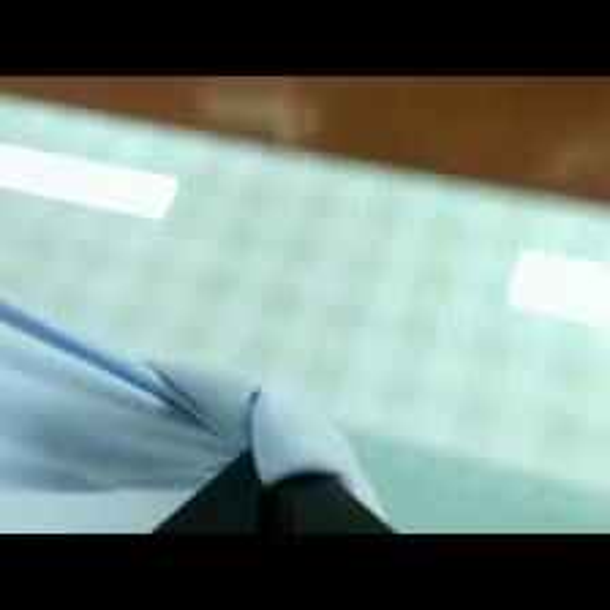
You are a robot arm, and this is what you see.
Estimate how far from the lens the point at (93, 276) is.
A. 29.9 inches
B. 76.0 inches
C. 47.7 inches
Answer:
A
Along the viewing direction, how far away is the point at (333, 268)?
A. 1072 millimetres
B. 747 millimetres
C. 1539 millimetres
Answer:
B
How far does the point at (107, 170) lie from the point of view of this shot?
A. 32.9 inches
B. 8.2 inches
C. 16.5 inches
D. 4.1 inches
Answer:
A
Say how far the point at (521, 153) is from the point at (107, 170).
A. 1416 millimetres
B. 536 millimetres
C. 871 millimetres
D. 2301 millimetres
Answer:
B
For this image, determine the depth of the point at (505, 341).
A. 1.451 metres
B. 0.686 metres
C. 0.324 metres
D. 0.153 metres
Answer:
B
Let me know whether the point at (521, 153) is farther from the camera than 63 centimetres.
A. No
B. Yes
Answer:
B
